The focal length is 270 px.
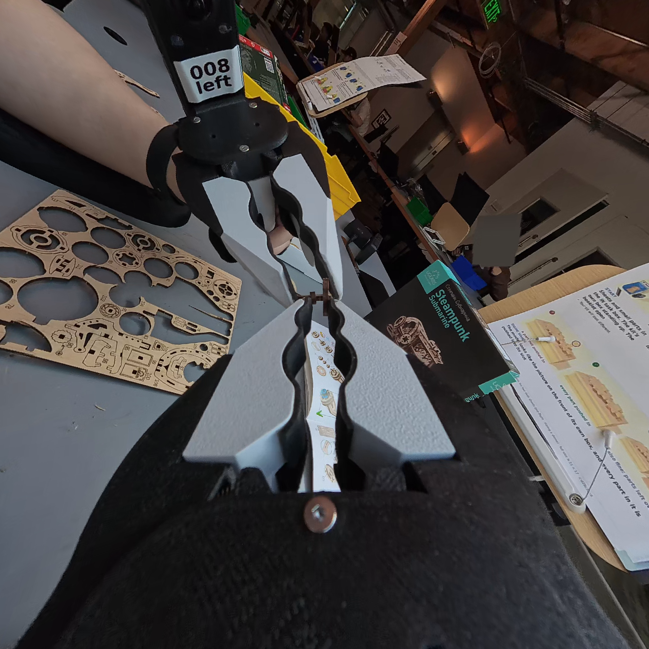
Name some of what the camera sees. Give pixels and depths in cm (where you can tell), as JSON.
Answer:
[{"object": "assembly", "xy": [319, 297], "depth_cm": 15.8}, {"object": "laser-cut plywood parts sheet", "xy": [105, 298], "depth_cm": 21.4}, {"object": "yellow bin", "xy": [333, 168]}, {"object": "dark kit box", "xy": [442, 337], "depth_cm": 37.5}, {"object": "instruction board", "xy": [579, 386], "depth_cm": 35.6}]

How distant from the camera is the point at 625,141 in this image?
11.763 ft

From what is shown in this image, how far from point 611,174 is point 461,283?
12.178 feet

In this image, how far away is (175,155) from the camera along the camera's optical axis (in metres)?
0.17

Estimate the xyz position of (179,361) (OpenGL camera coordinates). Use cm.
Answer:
(-12.4, -3.1, -23.2)

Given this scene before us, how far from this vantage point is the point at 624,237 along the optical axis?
11.274 feet

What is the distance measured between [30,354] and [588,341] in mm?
576

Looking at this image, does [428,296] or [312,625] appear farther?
[428,296]

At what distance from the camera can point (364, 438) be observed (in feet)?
0.23

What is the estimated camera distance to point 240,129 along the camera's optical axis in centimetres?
18.0

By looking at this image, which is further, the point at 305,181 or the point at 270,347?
the point at 305,181

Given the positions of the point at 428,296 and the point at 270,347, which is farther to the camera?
the point at 428,296

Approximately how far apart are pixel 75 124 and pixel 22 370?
0.23 m

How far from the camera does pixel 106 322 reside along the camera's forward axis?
206 mm

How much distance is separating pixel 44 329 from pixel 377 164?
2757 millimetres

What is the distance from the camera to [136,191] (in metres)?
0.29

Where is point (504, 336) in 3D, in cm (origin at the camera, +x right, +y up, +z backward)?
(27.3, -1.9, -41.4)

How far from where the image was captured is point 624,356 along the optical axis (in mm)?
347
